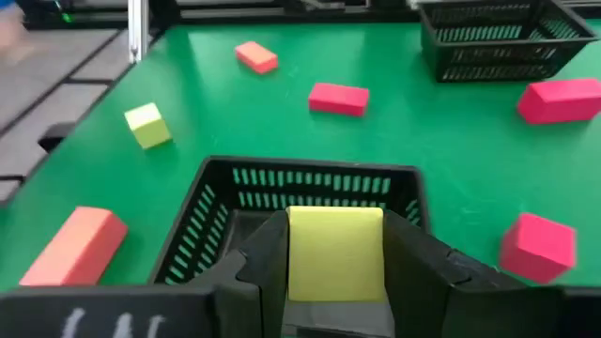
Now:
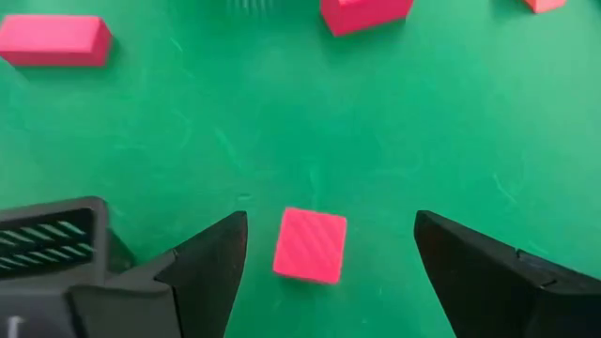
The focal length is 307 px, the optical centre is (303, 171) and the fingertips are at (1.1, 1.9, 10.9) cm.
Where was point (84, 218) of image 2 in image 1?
[399, 179]
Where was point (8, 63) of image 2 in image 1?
[309, 107]
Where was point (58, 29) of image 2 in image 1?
[346, 93]
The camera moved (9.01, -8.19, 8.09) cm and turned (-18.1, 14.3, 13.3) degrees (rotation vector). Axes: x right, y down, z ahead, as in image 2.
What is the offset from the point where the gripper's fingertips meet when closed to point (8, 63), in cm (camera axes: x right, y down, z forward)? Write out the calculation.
Match in image 1: (309, 107)
Lens distortion: small
With the camera's turn undone = (309, 107) rotated by (18.1, -14.3, -13.3) degrees = (196, 1)
Shift in x = 196 − 8 = 188 px
Pixels from centre = 196 − 303 = -107 px
Depth = (focal length × move right − pixels from centre × move ahead) ÷ shift = (307 × 9.01 − (-107) × 8.09) ÷ 188 = (2766.07 − (-865.63)) ÷ 188 = 3631.7 ÷ 188 = 19.3 cm
Right of the camera ≈ -18.7 cm
Down from the camera ≈ -6.9 cm
Offset = (right, down, depth) − fingertips = (-18.7, -6.9, 19.3) − (1.1, 1.9, 10.9) = (-19.8, -8.8, 8.4) cm
Between the fingers? no
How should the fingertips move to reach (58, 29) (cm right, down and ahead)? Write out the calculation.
Match in image 1: (346, 93)
Lens distortion: small
With the camera's turn undone = (346, 93) rotated by (18.1, -14.3, -13.3) degrees = (235, -24)
Shift in x = 235 − 58 = 177 px
Pixels from centre = 235 − 303 = -68 px
Depth = (focal length × move right − pixels from centre × move ahead) ÷ shift = (307 × 9.01 − (-68) × 8.09) ÷ 177 = (2766.07 − (-550.12)) ÷ 177 = 3316.19 ÷ 177 = 18.7 cm
Right of the camera ≈ -15.1 cm
Down from the camera ≈ -8.8 cm
Offset = (right, down, depth) − fingertips = (-15.1, -8.8, 18.7) − (1.1, 1.9, 10.9) = (-16.2, -10.7, 7.8) cm
Between the fingers? no
